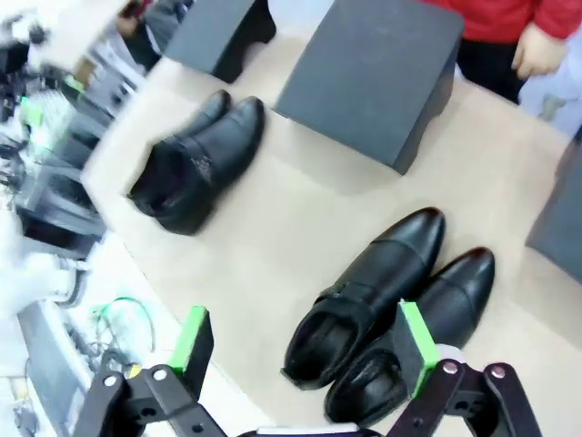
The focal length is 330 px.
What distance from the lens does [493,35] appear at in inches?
19.23

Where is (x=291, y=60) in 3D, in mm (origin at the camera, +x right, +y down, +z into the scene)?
(-1, -318, 583)

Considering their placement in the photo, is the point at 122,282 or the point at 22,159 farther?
the point at 22,159

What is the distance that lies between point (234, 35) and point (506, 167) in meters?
0.52

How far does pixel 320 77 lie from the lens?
0.44 metres

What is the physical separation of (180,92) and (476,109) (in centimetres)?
61.2

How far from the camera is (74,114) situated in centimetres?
135.4

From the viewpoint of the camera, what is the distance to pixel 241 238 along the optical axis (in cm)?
51.3

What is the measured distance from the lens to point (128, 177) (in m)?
0.68

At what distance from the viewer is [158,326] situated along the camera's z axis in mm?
705

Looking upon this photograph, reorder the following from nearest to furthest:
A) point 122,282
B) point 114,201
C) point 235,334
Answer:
1. point 235,334
2. point 114,201
3. point 122,282

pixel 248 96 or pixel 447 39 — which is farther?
pixel 248 96

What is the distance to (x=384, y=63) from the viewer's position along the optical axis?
0.39 m

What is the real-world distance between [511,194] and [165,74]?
2.622ft

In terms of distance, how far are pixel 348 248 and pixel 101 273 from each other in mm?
681

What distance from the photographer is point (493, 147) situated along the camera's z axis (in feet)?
1.29

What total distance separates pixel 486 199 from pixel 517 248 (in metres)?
0.08

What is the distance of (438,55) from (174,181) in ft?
1.40

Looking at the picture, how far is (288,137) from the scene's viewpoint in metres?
0.53

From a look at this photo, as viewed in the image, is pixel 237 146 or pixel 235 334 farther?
pixel 237 146

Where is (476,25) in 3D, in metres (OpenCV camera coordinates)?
(0.362, -0.389, 0.488)

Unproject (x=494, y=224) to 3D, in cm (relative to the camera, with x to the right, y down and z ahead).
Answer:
(25.9, -0.1, 36.8)

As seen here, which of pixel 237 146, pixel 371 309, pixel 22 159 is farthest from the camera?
pixel 22 159
